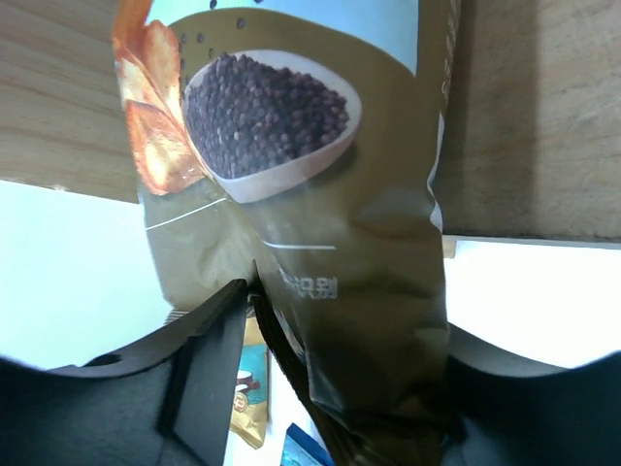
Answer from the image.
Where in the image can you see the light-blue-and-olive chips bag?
(291, 193)

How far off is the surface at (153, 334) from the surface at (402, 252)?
6.2 centimetres

